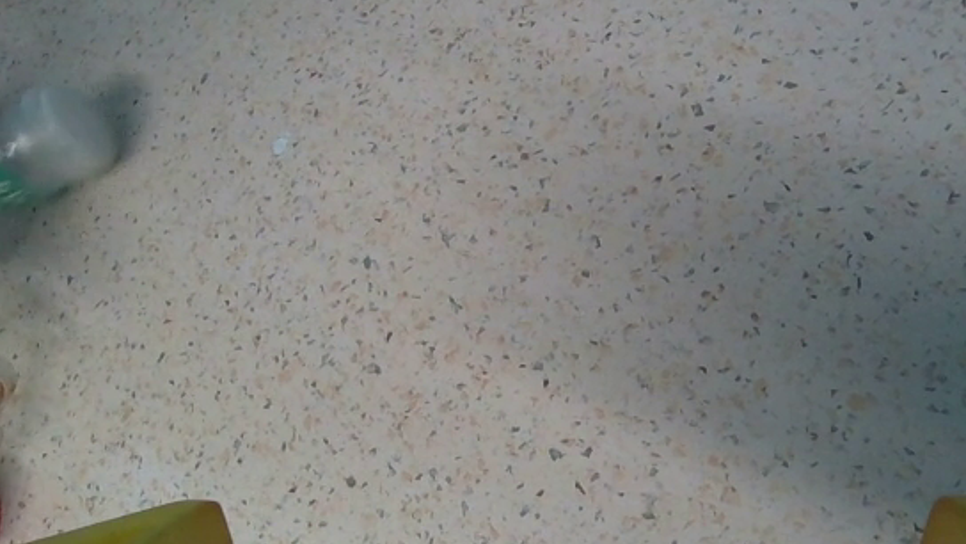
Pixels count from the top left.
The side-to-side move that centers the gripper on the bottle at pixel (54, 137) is 22.5 centimetres left.
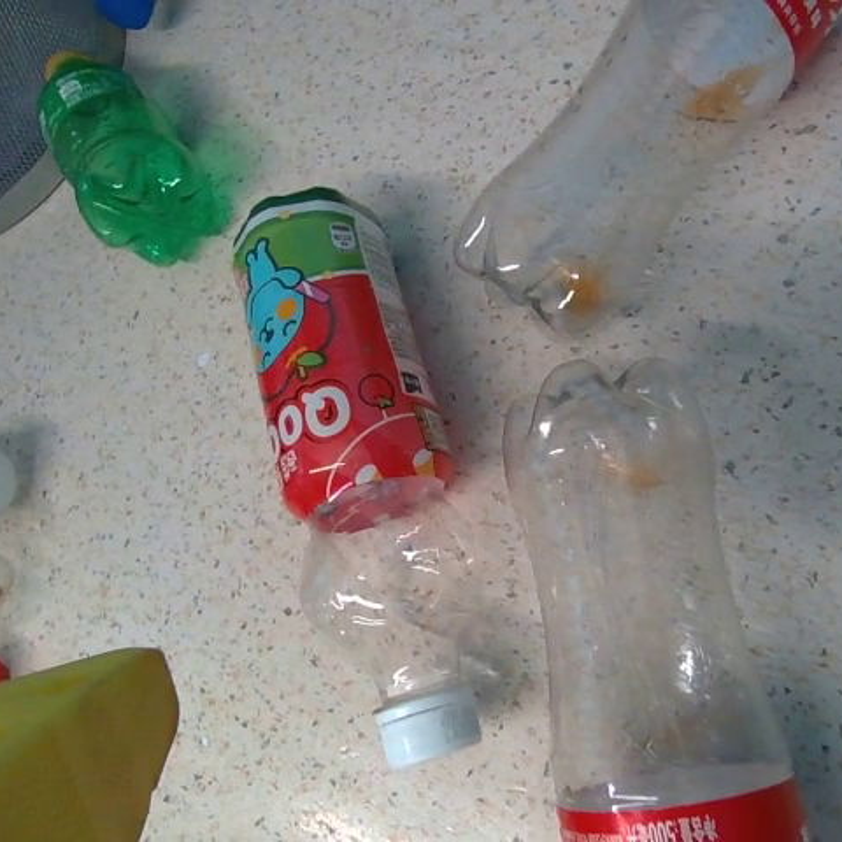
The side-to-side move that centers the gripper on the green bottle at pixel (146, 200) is 17.3 centimetres left.
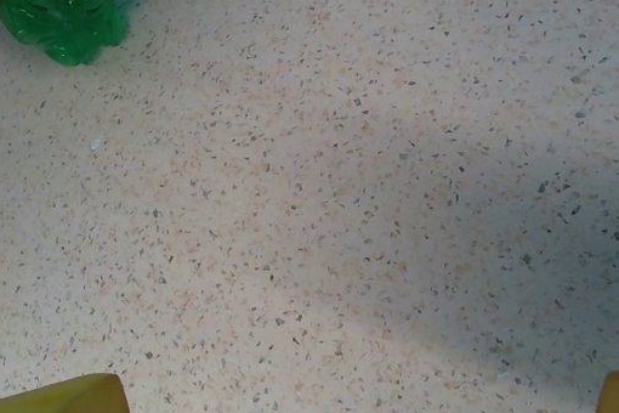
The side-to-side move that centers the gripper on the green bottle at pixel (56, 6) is 17.5 centimetres left.
